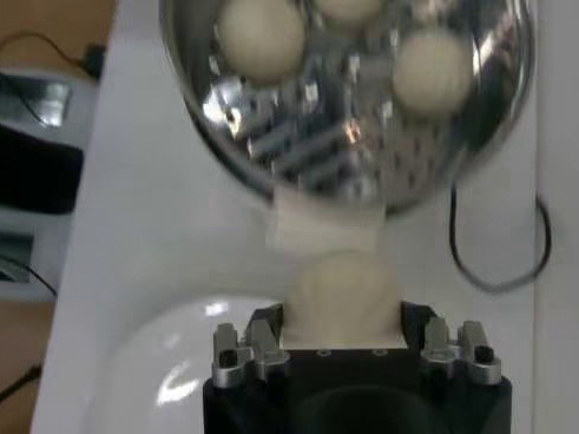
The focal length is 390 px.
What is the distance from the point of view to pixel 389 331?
0.217 metres

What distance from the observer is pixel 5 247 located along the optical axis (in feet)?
3.161

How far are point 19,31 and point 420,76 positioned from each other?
1.400m

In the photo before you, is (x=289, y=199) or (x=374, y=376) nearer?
(x=374, y=376)

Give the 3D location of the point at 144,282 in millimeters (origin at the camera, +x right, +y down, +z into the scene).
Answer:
(-169, 77, 471)

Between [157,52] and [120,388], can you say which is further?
[157,52]

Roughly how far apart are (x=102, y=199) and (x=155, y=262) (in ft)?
0.324

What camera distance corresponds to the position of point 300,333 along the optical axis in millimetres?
217

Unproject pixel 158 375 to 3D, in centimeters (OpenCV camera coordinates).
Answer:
(-14.7, 17.9, 44.8)

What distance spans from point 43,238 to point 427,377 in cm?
103.9

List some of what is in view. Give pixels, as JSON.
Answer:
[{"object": "black cable", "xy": [495, 287]}]

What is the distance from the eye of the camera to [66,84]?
3.445 feet

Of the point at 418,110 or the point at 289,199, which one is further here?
the point at 418,110

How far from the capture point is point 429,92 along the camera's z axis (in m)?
0.344

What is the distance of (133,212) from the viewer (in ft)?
1.586

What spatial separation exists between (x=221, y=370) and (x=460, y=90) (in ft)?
1.021

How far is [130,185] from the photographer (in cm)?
48.9

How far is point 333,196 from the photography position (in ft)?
1.153
